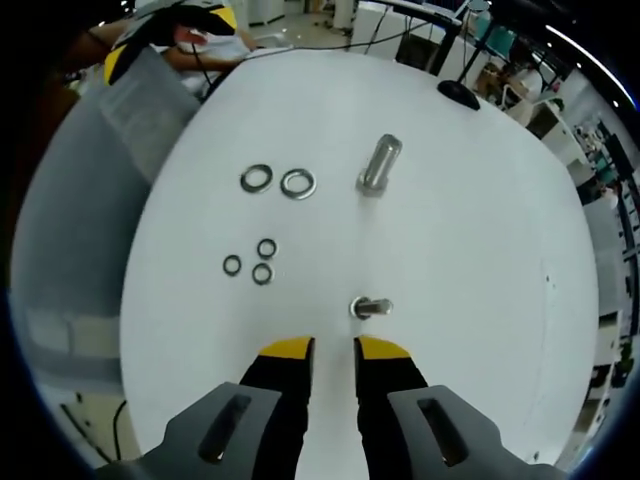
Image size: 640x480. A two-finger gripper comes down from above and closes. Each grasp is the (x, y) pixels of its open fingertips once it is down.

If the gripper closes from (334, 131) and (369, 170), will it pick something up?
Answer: No

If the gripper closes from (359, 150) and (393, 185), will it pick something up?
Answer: Yes

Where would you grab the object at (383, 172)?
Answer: [[367, 154], [392, 177]]

